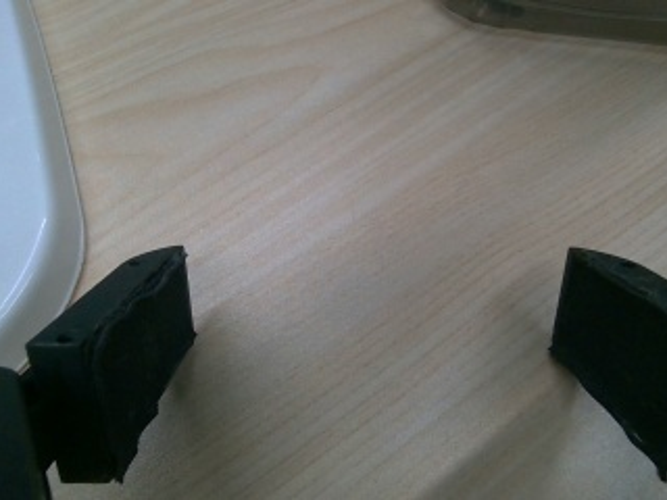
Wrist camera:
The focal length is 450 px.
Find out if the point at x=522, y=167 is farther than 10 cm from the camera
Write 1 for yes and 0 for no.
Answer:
1
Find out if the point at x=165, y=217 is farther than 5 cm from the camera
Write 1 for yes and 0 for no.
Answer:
1
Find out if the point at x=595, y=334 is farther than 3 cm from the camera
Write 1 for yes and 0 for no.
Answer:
1
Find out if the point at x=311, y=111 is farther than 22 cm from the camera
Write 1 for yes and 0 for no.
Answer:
0
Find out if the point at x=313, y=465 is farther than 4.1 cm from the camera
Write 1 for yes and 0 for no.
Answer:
1
